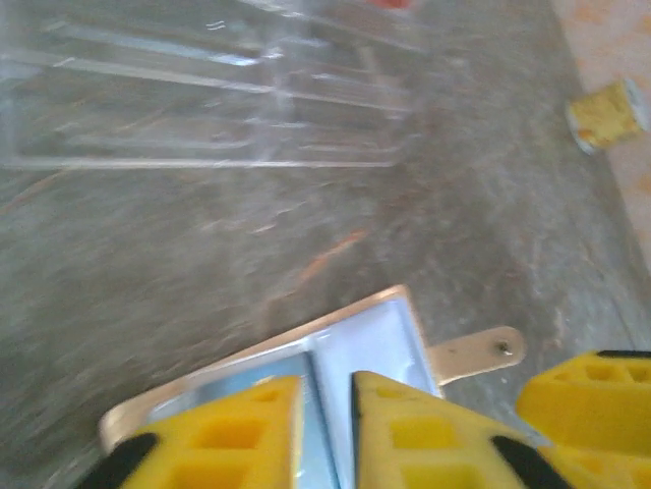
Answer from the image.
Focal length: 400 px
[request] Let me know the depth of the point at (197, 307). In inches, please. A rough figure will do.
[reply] 6in
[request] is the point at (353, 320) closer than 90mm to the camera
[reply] no
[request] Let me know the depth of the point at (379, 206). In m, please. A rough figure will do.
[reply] 0.24m
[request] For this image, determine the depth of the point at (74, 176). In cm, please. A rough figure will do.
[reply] 14cm
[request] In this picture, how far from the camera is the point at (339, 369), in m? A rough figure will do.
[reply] 0.18m
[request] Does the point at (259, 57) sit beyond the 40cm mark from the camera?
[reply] no
